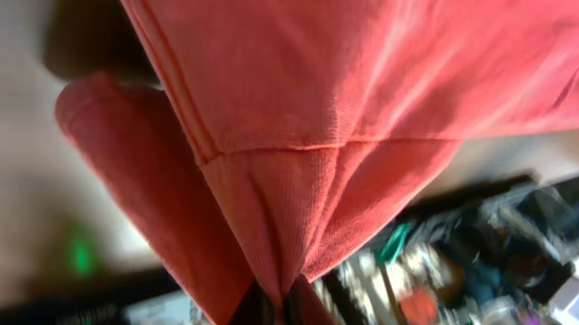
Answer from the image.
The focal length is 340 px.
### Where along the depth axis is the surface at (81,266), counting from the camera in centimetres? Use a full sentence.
The range from the camera to the surface at (81,266) is 26.5 cm.

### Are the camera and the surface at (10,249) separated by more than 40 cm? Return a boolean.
false

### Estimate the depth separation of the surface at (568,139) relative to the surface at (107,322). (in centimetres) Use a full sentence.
Relative to the surface at (107,322), the surface at (568,139) is further back by 30.7 cm.

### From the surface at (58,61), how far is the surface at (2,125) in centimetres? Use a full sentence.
The real-world distance between the surface at (58,61) and the surface at (2,125) is approximately 4.6 cm.

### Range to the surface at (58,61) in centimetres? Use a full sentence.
The photo places the surface at (58,61) at a depth of 16.0 cm.

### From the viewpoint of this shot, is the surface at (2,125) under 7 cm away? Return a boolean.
false

